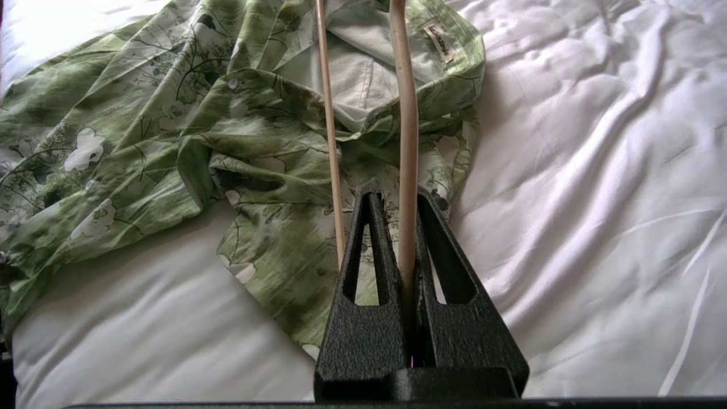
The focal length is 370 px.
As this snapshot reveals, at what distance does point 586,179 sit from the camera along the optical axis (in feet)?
1.083

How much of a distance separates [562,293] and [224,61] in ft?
1.437

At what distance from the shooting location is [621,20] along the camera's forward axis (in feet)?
1.379

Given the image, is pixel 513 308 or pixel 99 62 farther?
pixel 99 62

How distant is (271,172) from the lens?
303 mm

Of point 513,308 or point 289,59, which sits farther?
point 289,59

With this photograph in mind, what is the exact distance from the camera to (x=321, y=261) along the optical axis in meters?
0.301

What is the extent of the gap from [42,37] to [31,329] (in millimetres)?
424

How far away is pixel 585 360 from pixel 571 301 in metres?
0.043

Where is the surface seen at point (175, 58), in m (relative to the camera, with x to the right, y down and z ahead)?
(-0.217, -0.169, 0.415)

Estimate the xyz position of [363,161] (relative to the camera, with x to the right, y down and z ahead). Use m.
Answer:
(-0.001, -0.044, 0.355)

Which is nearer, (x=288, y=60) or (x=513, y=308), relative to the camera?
(x=513, y=308)

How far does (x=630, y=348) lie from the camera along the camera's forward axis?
0.266 meters

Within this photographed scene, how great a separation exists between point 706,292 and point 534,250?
0.126m

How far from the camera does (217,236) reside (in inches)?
13.38

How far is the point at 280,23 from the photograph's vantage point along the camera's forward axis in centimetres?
41.3

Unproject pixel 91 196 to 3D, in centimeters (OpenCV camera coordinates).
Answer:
(-26.4, -1.0, 34.8)

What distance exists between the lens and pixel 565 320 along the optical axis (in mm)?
278

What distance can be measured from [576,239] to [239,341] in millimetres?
292

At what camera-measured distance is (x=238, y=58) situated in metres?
0.408

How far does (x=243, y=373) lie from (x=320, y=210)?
0.465 ft
